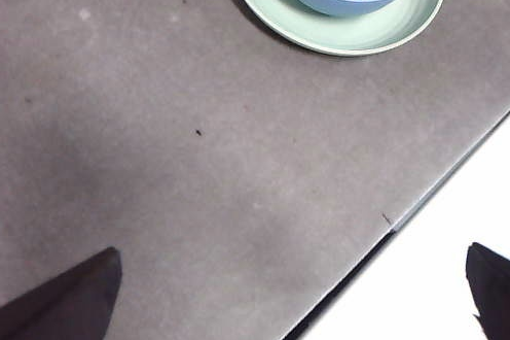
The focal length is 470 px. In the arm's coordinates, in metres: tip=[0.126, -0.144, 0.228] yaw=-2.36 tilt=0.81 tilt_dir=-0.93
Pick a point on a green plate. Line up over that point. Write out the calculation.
Green plate: pixel (385, 29)
Where the gripper would land: (252, 326)
Error right in the picture ≈ 0.109 m
Error up in the picture ≈ 0.249 m
Picture right, in the arm's axes = (cos(yaw), sin(yaw)) = (cos(-2.36), sin(-2.36)) = (-0.710, -0.704)
Picture up, in the arm's axes = (-sin(yaw), cos(yaw)) = (0.704, -0.710)
Move = error right × picture right + error up × picture up = 0.109 × (-0.710, -0.704) + 0.249 × (0.704, -0.710) = (0.098, -0.254) m
Target = tip + move = (0.126, -0.144) + (0.098, -0.254) = (0.224, -0.398) m
Distance to move = √(0.098² + (-0.254)²) = 0.272 m
Lined up before the move (within 0.02 m)? 0.272 ≥ 0.02, so no
